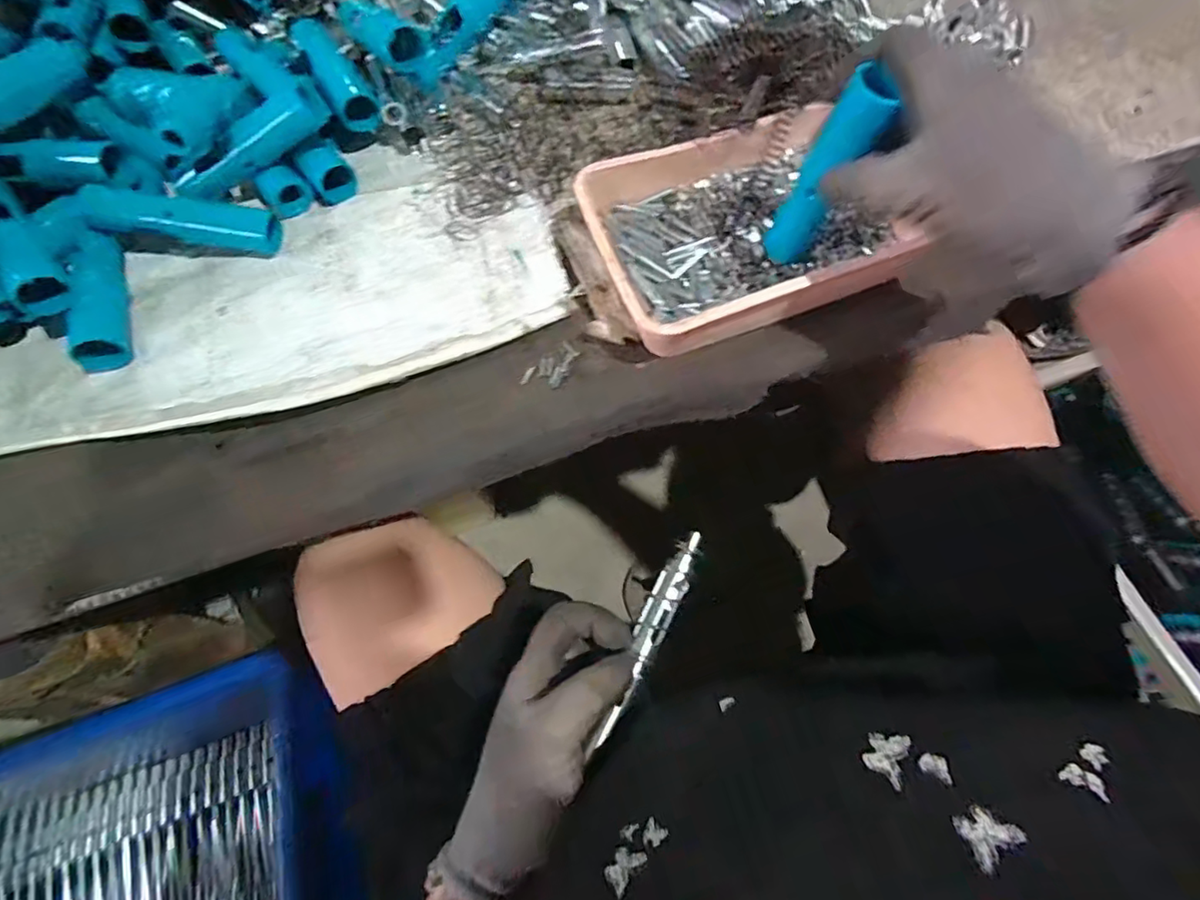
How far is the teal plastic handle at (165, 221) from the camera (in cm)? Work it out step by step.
Endpoints: (76, 206), (281, 237)
Real size ≈ 14.3 cm
Size in pixels = √((281 - 76)² + (237 - 206)²) = 207 px
Focal length ≈ 590 px
Distance from the camera = focal length × real size / size in pixels = 590 × 14.3 / 207 = 40.8 cm
